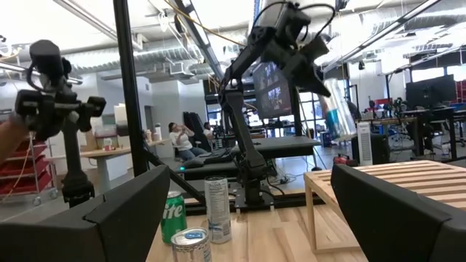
Prompt: In the camera's frame, what displacement brings the slim can seen at (215, 183) to where the green aluminium soda can seen at (173, 219) is? Give left/right, up/down and forward/back. I need it in m. No need to be exact. Positive means right and up and forward.
Response: [-0.10, -0.09, +0.01]

Prompt: Hey, quick question: would the slim can seen at (215, 183) be too wide for the gripper if the fingers open to 0.04 m?
Response: yes

